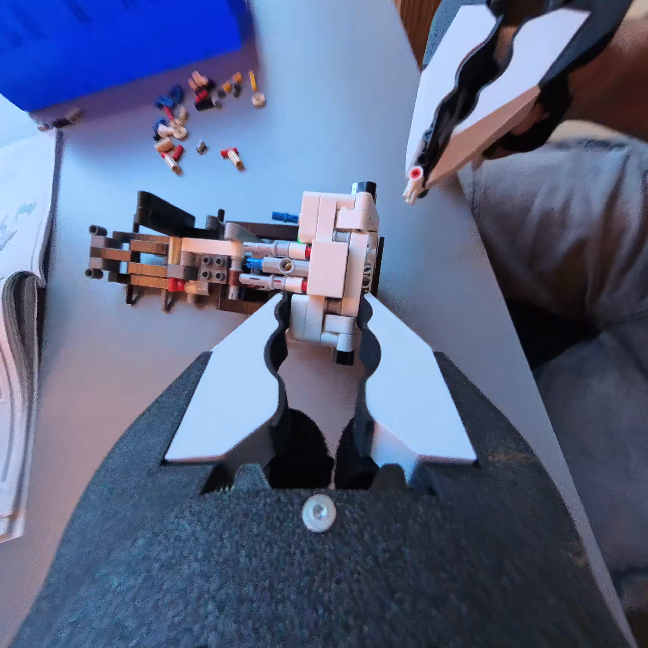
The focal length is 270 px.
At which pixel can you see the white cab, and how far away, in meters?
(329,270), 0.121 meters

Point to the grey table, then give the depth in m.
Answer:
(333, 105), 0.255 m

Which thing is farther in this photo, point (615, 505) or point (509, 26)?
point (615, 505)

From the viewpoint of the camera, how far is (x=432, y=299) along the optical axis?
0.188m

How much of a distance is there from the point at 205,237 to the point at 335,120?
0.592 feet

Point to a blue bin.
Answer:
(105, 45)

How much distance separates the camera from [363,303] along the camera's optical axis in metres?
0.124

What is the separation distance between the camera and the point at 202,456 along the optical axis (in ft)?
0.206

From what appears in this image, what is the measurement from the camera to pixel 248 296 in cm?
17.0

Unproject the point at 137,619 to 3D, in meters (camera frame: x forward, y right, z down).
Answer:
(0.038, -0.026, 0.042)

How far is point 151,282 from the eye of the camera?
7.37 inches

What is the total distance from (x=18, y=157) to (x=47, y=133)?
39 mm

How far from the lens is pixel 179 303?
21.3cm

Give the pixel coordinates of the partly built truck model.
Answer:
(210, 259)

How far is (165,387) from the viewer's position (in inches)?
7.61

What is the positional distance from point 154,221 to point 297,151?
160mm

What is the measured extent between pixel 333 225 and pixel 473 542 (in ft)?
0.378

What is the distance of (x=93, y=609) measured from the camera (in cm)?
3.9

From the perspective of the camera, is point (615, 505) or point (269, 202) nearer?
point (269, 202)

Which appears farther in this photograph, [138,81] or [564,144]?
[564,144]

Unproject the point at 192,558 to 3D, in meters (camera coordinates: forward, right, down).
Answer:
(0.044, -0.021, 0.038)
